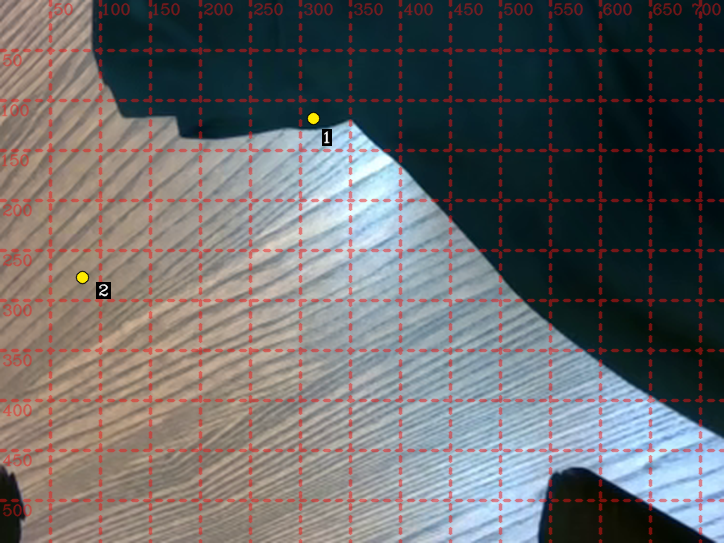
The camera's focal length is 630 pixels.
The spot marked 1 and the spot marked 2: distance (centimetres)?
15.4

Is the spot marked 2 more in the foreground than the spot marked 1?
no

